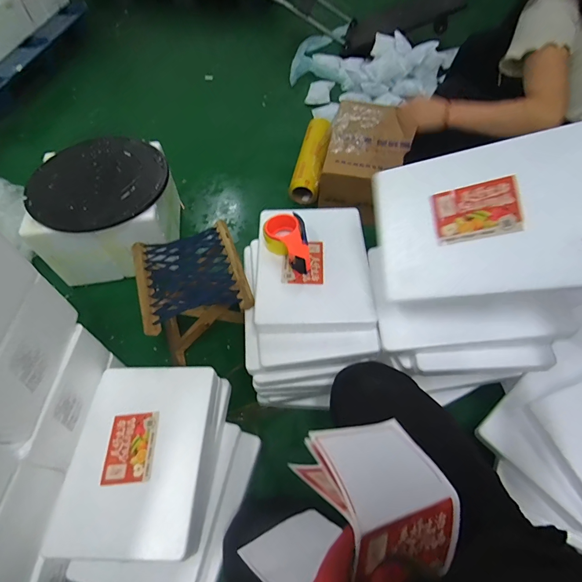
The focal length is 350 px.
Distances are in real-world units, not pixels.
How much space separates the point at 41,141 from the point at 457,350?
1.915m

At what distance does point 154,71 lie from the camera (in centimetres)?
196.3

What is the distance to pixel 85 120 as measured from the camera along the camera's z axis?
68.00 inches

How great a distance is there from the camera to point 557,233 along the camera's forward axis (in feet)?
1.844

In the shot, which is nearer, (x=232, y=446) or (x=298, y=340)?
(x=298, y=340)

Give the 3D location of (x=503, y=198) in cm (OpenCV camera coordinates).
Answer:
(35.0, -15.3, 57.3)

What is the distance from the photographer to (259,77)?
6.156ft

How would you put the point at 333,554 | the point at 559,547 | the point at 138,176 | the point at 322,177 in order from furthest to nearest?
the point at 322,177 > the point at 138,176 > the point at 559,547 > the point at 333,554

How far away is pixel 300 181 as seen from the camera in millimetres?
1266

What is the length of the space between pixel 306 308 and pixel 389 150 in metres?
0.761

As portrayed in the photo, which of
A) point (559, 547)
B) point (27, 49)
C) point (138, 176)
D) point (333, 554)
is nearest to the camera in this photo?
point (333, 554)

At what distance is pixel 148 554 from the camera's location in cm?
58.7

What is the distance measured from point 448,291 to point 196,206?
102.0 centimetres

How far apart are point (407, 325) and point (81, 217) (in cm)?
85.6

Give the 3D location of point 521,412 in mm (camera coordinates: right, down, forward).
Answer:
(508, 267, 767)

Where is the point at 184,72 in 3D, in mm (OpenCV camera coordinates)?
(-599, -1226, 1958)

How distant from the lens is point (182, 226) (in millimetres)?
1297

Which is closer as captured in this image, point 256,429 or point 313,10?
point 256,429

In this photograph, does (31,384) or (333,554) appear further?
(31,384)

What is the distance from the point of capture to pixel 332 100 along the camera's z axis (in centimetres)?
170.9

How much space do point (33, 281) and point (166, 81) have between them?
1.762m

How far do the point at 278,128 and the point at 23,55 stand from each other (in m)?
1.436

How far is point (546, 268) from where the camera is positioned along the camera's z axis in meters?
0.553
